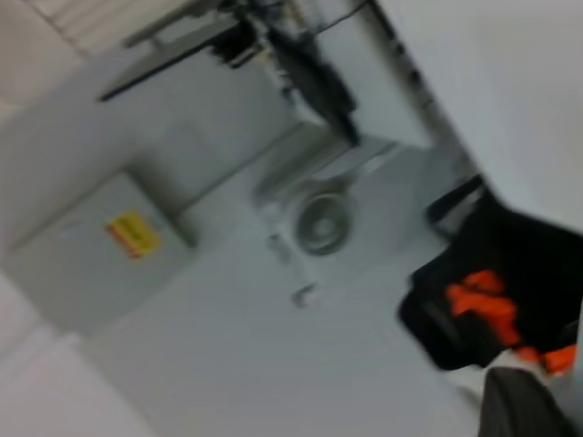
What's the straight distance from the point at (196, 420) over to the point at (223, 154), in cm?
132.6 cm
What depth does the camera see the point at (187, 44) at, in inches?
58.5 in
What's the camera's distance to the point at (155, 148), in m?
2.879 m
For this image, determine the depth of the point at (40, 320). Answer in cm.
298.6 cm
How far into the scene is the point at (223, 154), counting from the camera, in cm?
293.2 cm
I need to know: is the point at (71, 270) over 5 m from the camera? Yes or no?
no
